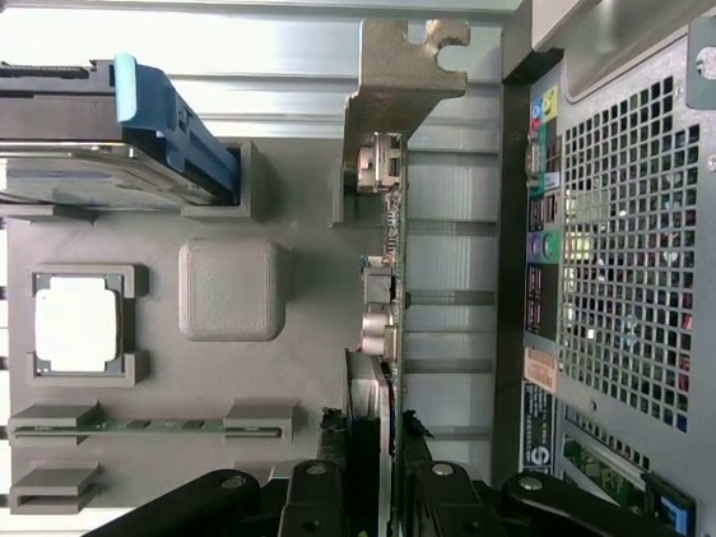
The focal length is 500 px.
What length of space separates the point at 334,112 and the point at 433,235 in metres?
0.090

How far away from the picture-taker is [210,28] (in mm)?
281

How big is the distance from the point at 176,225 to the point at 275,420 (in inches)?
4.70

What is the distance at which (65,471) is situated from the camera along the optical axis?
10.62 inches

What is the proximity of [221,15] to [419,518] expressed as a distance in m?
0.279

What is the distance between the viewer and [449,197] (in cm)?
29.0

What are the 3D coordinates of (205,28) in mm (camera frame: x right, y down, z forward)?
(-86, -135, 281)

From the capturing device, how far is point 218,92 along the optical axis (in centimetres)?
28.3

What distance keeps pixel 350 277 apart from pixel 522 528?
0.640 feet

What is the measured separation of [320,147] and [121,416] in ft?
0.615

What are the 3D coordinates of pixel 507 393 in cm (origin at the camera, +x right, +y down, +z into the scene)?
(8.2, 6.9, 27.6)

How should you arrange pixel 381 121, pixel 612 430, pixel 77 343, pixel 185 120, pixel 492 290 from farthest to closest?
1. pixel 492 290
2. pixel 77 343
3. pixel 612 430
4. pixel 185 120
5. pixel 381 121

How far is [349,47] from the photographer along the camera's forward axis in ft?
0.934

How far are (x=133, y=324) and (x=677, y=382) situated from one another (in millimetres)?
253

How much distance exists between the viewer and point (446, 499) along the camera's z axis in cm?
9.3

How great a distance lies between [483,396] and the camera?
0.960ft

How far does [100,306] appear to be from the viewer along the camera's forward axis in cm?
26.0

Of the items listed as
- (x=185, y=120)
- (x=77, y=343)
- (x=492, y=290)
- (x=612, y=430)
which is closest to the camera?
(x=185, y=120)

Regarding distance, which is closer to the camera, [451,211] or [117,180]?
[117,180]

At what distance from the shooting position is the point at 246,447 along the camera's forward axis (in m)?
0.280

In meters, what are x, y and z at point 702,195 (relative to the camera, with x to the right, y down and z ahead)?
(0.099, -0.021, 0.146)

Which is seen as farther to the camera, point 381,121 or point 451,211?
point 451,211

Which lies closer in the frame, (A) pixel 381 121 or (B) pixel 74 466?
(A) pixel 381 121
